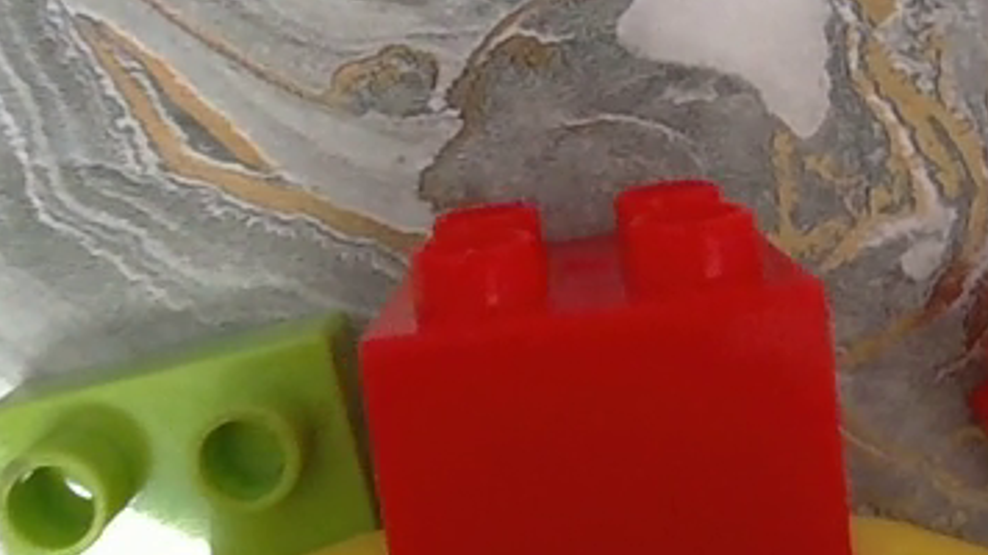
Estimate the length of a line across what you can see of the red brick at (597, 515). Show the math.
Real size ≈ 3.1 cm
Edges: (387, 542), (847, 485)
Size in the image = √((847 − 387)² + (542 − 485)²) = 464 px
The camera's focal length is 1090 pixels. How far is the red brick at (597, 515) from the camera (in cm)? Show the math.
Depth = focal length × real size / size in the image = 1090 × 3.1 / 464 = 7.3 cm
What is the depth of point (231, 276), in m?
0.101
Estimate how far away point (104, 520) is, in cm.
8.9
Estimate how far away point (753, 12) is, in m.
0.102
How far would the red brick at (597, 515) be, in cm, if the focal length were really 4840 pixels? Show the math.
Depth = focal length × real size / size in the image = 4840 × 3.1 / 464 = 32.3 cm
